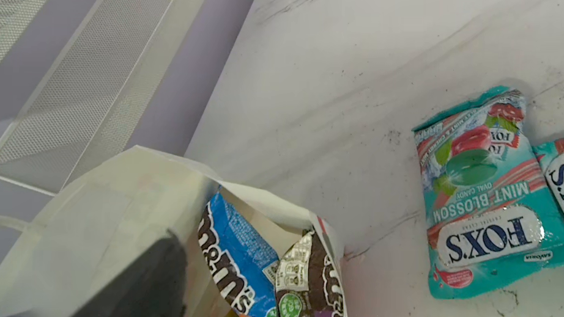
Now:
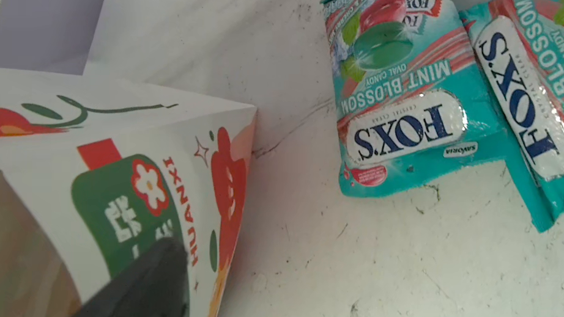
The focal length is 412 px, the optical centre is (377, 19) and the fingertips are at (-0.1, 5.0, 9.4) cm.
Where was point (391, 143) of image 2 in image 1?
[479, 248]
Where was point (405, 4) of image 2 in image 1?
[490, 136]
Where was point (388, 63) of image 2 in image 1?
[476, 182]
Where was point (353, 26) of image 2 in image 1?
[445, 150]
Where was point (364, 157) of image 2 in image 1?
[454, 260]
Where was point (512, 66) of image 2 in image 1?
out of view
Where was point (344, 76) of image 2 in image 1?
[436, 191]
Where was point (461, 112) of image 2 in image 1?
[539, 223]
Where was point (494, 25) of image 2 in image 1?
[561, 158]
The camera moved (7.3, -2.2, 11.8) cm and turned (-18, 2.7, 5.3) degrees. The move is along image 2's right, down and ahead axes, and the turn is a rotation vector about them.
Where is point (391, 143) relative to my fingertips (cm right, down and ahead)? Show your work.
Same point in image 1: (479, 248)
Lens distortion: small
Without the rotation = (479, 248) rotated by (18, -2.7, -5.3) degrees = (462, 90)
Parallax in x = 462 - 391 = 71 px
Pixels from centre = 462 - 377 = 85 px
Depth = (focal length * move right - pixels from centre * move ahead) / parallax = (412 * 7.3 - 85 * 11.8) / 71 = (3007.6 - 1003) / 71 = 2004.6 / 71 = 28.2 cm
Right of the camera ~ 1.0 cm
Down from the camera ~ 8.0 cm
From the fingertips = (right, down, depth) - fingertips = (1.0, 8.0, 28.2) - (-0.1, 5.0, 9.4) = (1.1, 3.0, 18.8) cm
Would closing now pinch that exact spot? no
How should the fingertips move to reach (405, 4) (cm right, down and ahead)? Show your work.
Same point in image 1: (490, 136)
Lens distortion: small
Without the rotation = (490, 136) rotated by (18, -2.7, -5.3) degrees = (470, -6)
Parallax in x = 470 - 405 = 65 px
Pixels from centre = 470 - 377 = 93 px
Depth = (focal length * move right - pixels from centre * move ahead) / parallax = (412 * 7.3 - 93 * 11.8) / 65 = (3007.6 - 1097.4) / 65 = 1910.2 / 65 = 29.4 cm
Right of the camera = (x - centre x) * depth / focal length = (405 - 377) * 29.4 / 412 = 2.0 cm
Down from the camera = (y - centre y) * depth / focal length = (4 - 19) * 29.4 / 412 = -1.1 cm
From the fingertips = (right, down, depth) - fingertips = (2.0, -1.1, 29.4) - (-0.1, 5.0, 9.4) = (2.1, -6.1, 20.0) cm
Would closing now pinch that exact spot? no
